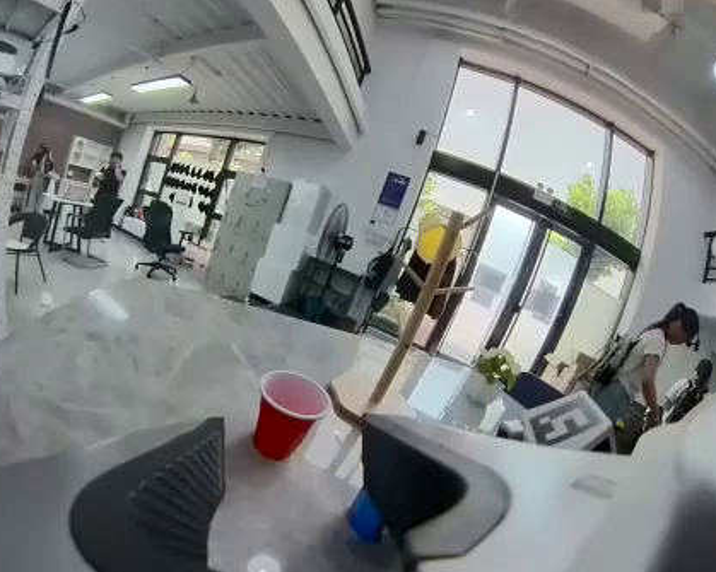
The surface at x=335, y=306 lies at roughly 332.3 centimetres from the camera.
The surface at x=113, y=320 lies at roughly 28.6 centimetres from the camera.
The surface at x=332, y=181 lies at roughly 349.9 centimetres from the camera.
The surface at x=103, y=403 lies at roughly 16.2 centimetres from the camera.
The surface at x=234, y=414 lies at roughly 26.0 centimetres from the camera.
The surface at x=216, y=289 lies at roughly 319.1 centimetres from the camera.
